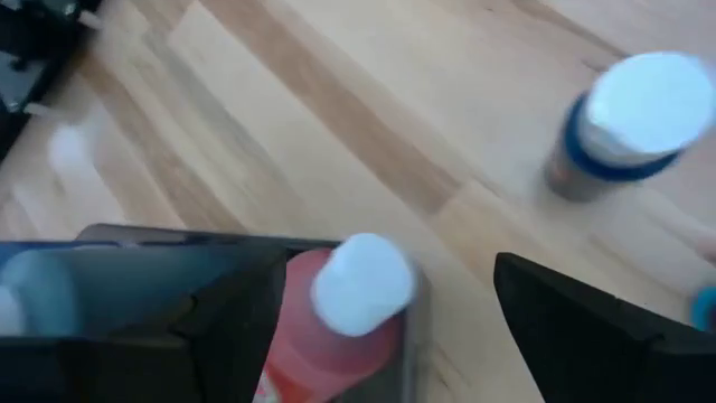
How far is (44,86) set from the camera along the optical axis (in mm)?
349

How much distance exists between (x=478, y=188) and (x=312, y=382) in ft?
0.432

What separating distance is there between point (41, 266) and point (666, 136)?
180 mm

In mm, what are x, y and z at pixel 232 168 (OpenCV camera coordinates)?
(-93, -25, 267)

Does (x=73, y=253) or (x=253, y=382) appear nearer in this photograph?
(x=253, y=382)

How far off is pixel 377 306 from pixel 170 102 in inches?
10.65

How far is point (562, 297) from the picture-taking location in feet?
0.250

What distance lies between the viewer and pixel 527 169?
191 mm

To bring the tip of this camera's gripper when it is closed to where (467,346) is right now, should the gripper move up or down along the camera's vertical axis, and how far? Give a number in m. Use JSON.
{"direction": "down", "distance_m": 0.059}

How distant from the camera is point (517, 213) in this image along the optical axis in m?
0.191

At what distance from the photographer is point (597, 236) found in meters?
0.176

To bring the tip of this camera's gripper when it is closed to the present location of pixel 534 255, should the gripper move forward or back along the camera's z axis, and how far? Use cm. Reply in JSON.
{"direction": "forward", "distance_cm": 7.7}

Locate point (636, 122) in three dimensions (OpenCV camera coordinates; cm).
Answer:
(7.0, -2.0, 9.1)

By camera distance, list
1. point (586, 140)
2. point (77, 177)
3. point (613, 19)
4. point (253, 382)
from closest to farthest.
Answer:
1. point (253, 382)
2. point (586, 140)
3. point (613, 19)
4. point (77, 177)

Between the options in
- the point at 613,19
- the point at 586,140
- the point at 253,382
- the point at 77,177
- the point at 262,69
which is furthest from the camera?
the point at 77,177

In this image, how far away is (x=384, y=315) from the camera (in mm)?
116

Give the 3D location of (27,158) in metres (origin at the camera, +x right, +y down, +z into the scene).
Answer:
(-0.340, -0.046, 0.370)

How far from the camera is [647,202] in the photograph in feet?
0.557

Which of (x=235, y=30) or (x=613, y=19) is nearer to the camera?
(x=613, y=19)

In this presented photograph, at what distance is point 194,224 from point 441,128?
195 mm

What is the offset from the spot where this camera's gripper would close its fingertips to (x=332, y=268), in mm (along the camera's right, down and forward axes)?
(-19, 2, 7)

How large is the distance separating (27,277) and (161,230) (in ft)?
0.585

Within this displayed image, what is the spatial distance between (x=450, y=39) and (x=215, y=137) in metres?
0.180

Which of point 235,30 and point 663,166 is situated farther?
point 235,30

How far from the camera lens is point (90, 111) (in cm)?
33.7

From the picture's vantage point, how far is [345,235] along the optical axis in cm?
22.8

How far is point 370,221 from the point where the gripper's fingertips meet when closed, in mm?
114
